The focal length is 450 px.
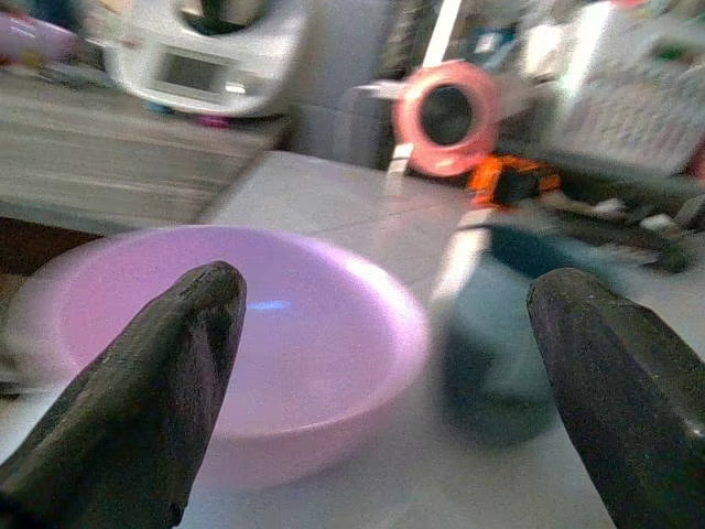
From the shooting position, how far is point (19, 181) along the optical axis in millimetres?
382

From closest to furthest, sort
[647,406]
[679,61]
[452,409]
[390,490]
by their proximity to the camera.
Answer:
[647,406] → [390,490] → [452,409] → [679,61]

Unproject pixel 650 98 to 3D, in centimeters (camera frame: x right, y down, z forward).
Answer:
(40.5, -21.5, 60.1)

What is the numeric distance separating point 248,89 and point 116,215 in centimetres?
39.3

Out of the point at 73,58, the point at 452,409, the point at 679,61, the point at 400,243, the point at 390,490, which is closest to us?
the point at 390,490

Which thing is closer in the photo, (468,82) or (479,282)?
(479,282)

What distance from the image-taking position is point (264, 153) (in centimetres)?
63.7

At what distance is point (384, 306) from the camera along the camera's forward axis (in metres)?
0.23

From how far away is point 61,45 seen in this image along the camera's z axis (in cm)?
81.8

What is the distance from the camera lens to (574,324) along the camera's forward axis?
0.08 metres

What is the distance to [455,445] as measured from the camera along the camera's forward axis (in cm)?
20.7

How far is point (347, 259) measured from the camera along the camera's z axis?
0.822ft

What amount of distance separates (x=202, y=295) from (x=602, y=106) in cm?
68.2

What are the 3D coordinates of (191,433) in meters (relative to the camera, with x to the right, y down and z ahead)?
(-0.026, 0.029, 0.072)

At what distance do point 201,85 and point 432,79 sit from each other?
1.157 feet

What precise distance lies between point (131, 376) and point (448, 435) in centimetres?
18.3

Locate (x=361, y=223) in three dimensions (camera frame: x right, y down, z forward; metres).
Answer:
(0.011, -0.036, 0.460)

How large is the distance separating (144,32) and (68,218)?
48.6 cm

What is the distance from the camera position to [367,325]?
23.8cm

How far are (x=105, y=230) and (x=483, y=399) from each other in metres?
0.32

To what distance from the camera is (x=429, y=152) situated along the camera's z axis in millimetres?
626

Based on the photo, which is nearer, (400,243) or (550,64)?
(400,243)

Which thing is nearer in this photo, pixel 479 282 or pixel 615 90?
pixel 479 282
